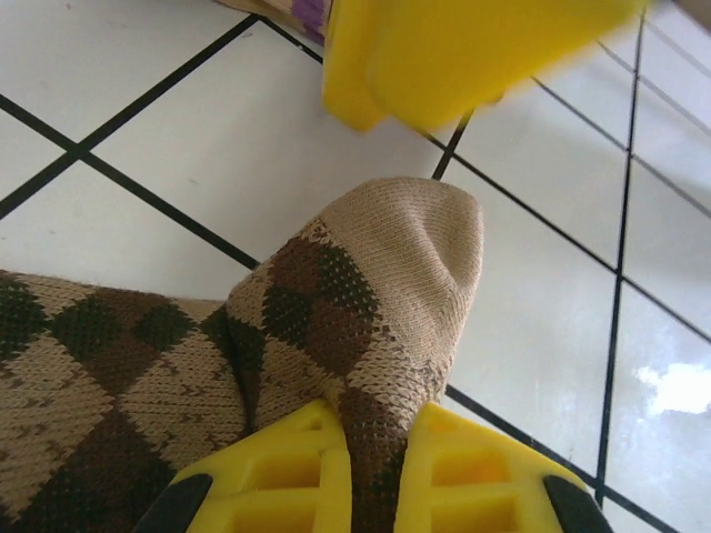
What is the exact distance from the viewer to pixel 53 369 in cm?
9.1

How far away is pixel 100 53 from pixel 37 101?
0.029 m

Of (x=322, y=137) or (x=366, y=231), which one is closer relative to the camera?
(x=366, y=231)

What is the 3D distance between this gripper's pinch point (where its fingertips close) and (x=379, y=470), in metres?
0.022

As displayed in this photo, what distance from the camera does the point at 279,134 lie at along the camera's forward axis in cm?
16.1

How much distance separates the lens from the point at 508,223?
19.0 centimetres

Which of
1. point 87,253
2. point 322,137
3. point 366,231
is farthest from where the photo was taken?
point 322,137

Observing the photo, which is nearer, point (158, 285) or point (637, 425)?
point (158, 285)

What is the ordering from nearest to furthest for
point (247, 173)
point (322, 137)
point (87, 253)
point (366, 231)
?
point (366, 231) → point (87, 253) → point (247, 173) → point (322, 137)

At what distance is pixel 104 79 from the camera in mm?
142

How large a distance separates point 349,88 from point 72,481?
0.110m

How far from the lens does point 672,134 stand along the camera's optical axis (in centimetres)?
29.6

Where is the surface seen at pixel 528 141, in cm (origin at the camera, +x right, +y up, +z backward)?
(8.9, 6.5, -22.3)

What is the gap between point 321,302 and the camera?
8.8 cm

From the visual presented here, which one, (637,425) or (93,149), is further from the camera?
(637,425)

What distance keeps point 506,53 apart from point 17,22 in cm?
15.6

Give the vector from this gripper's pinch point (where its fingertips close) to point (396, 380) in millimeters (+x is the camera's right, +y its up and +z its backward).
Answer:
(6, 14, 15)

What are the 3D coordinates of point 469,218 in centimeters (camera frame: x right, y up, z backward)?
(2.6, 1.2, -10.0)

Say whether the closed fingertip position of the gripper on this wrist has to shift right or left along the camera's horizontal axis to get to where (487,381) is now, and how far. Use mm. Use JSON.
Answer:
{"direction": "right", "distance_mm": 45}

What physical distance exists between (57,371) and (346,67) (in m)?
0.099

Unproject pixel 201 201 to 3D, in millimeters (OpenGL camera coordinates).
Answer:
(-47, 21, -137)

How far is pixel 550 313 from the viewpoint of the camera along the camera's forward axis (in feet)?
0.580

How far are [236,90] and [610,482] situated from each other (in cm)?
19.5

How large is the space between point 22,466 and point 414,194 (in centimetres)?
9.3

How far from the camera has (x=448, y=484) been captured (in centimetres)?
7.1

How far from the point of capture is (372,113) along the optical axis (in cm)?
12.5

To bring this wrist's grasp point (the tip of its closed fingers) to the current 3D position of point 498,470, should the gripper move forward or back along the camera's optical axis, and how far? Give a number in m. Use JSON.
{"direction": "back", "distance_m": 0.025}
